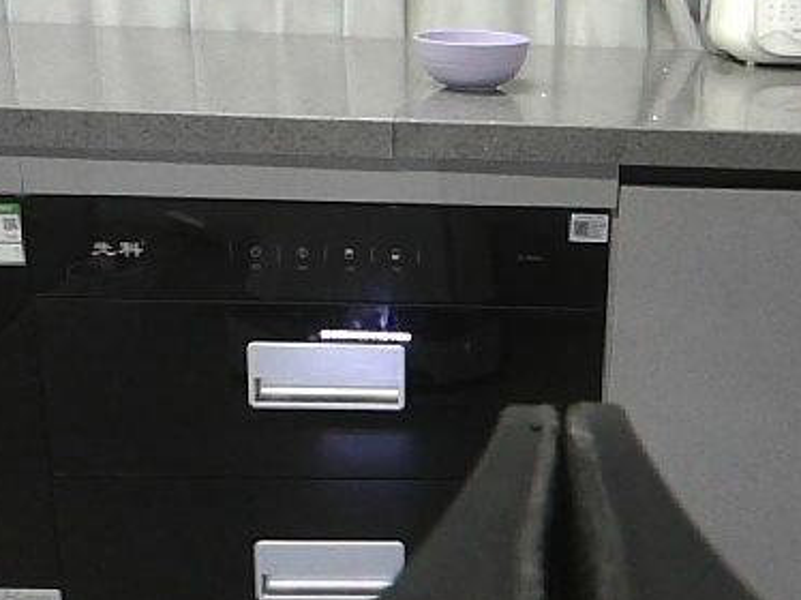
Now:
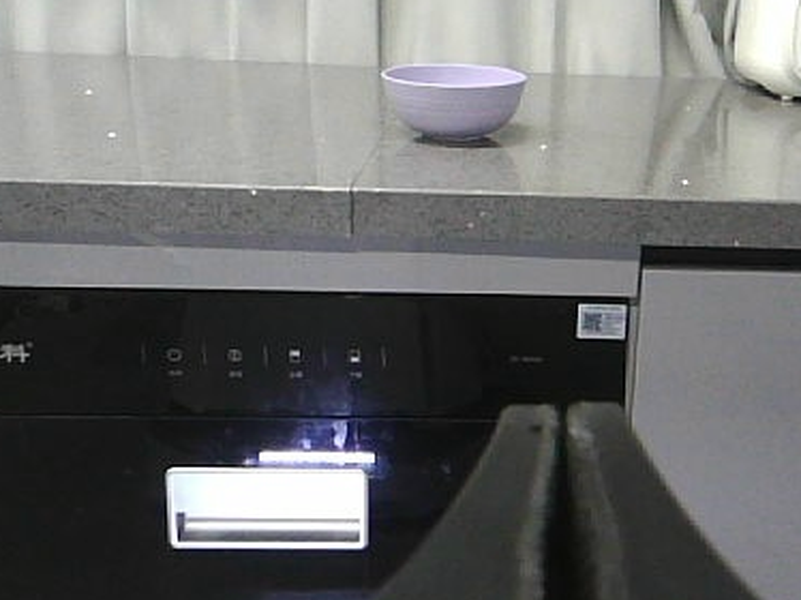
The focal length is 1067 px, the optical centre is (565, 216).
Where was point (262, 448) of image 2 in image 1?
[322, 328]
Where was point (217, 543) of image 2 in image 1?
[286, 403]
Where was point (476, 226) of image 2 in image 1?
[491, 149]
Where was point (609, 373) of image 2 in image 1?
[595, 270]
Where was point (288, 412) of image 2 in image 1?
[342, 298]
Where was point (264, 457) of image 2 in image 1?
[324, 334]
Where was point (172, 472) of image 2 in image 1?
[251, 346]
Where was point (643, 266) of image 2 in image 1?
[621, 184]
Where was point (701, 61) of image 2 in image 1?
[681, 34]
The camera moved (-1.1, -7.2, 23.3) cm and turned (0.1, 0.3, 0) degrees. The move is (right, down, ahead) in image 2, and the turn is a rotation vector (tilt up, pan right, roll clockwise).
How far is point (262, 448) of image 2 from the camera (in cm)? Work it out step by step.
Same point in image 1: (322, 328)
Lens distortion: small
Without the rotation = (322, 328) rotated by (-0.1, -0.3, 0) degrees = (316, 330)
Disparity in y = 330 - 448 = -118 px
Pixels from centre = 330 - 216 = 114 px
Depth = (focal length * move down - pixels from centre * move ahead) / disparity = (1067 * (-7.2) - 114 * 23.3) / (-118) = (-7682.4 - 2656.2) / (-118) = -10338.6 / (-118) = 87.6 cm
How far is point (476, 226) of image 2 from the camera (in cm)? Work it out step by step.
Same point in image 1: (491, 149)
Lens distortion: small
Without the rotation = (491, 149) rotated by (-0.1, -0.3, 0) degrees = (485, 151)
Disparity in y = 151 - 226 = -75 px
Pixels from centre = 151 - 216 = -65 px
Depth = (focal length * move down - pixels from centre * move ahead) / disparity = (1067 * (-7.2) - (-65) * 23.3) / (-75) = (-7682.4 - (-1514.5)) / (-75) = -6167.9 / (-75) = 82.2 cm
